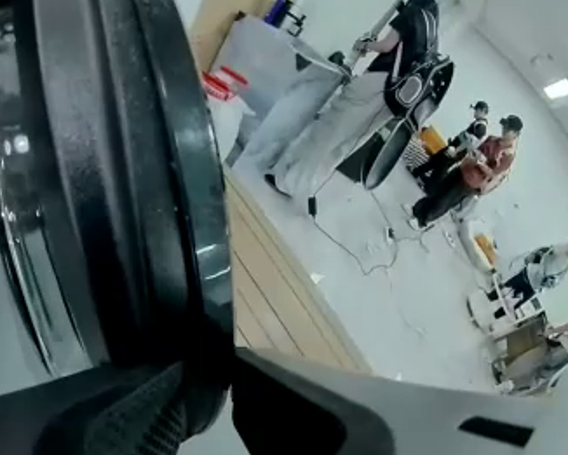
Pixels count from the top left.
[request] What's the extra depth of pixel 194,32 beyond the round door at 114,131? No need to be exact.
[reply] 102cm
[request] Tell me how far into the scene pixel 276,4 sits, measured from the camera. No need to be exact.
[reply] 118cm
[request] Estimate depth: pixel 194,159. No need to be exact.
[reply] 7cm
